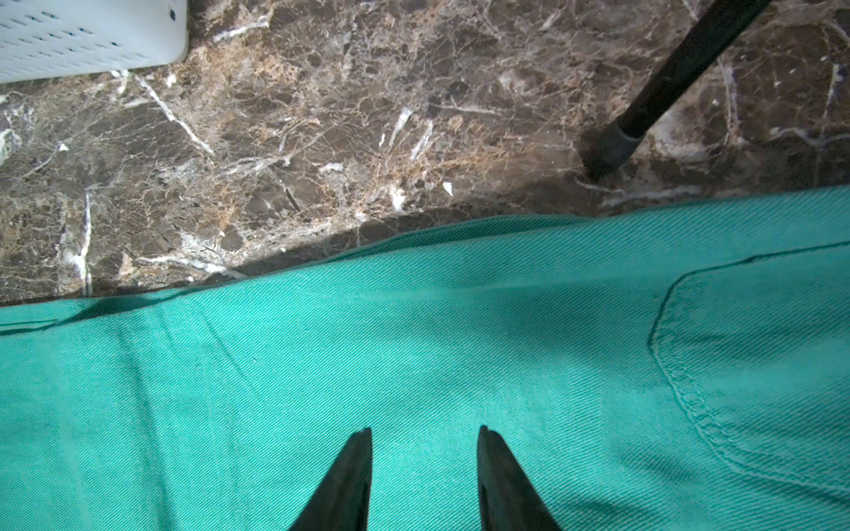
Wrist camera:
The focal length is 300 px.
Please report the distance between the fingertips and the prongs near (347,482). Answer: 3.1 cm, roughly.
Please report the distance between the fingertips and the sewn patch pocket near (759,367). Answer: 15.1 cm, roughly.
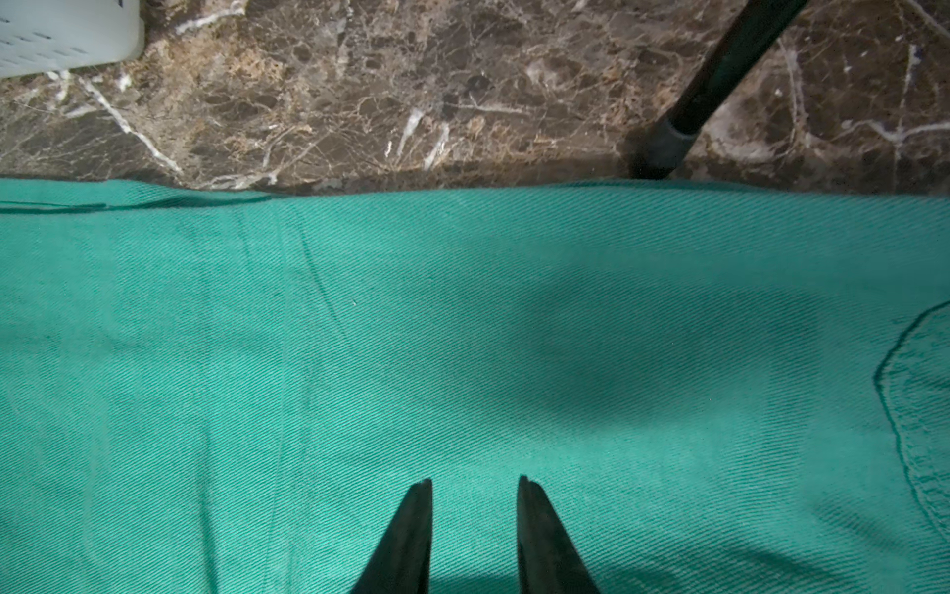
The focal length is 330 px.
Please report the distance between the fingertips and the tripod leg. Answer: 14.2 cm, roughly.
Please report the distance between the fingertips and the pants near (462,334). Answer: 7.1 cm, roughly.
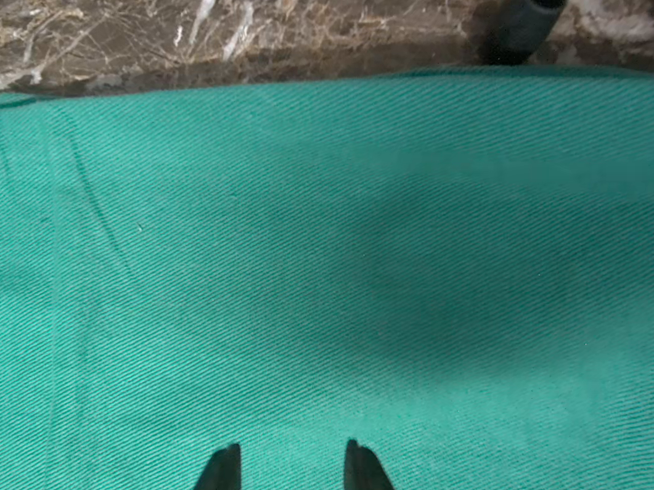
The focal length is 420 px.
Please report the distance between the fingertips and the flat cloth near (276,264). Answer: 7.1 cm, roughly.
